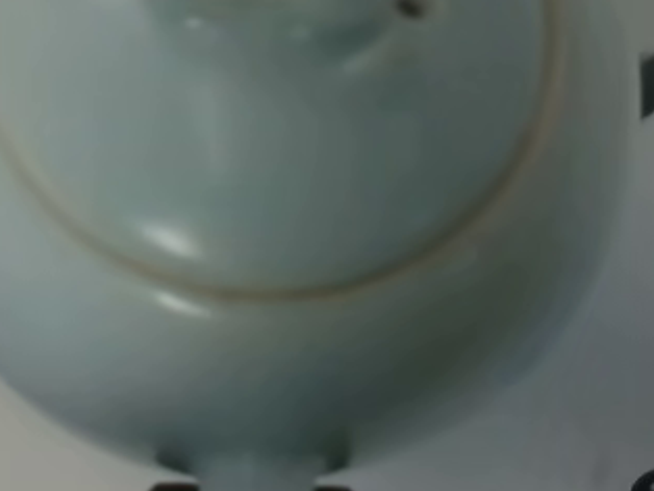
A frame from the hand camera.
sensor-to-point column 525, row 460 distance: 245 mm
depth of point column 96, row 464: 286 mm
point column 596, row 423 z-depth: 238 mm
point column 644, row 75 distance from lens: 223 mm
